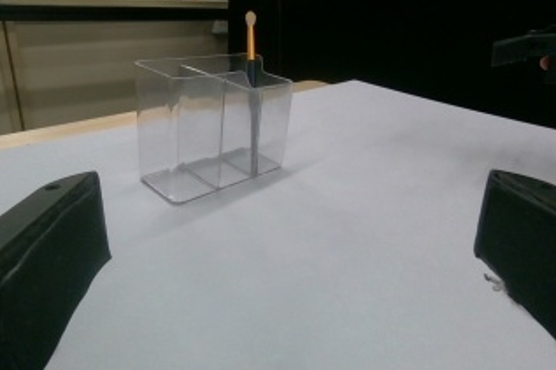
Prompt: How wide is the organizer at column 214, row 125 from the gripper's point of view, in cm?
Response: 13.6 cm

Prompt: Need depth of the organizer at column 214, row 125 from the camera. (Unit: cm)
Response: 28.9 cm

